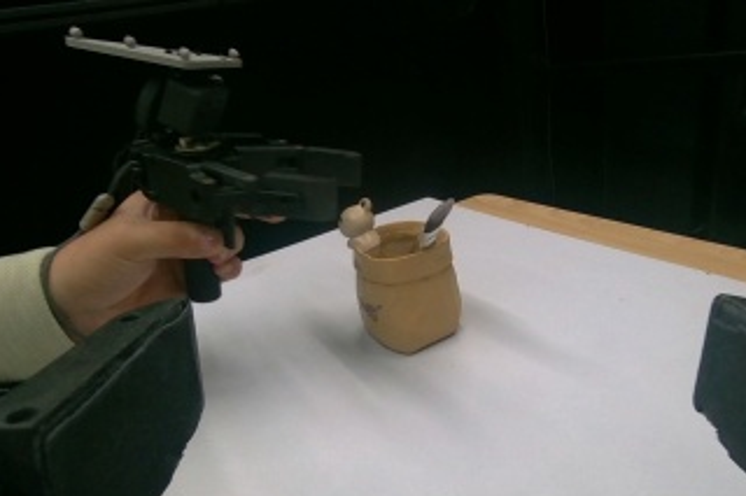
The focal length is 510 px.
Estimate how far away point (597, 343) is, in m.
0.347
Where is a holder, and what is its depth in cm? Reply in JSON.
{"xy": [409, 289], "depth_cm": 35.0}
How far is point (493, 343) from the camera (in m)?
0.367
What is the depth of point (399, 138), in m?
1.335
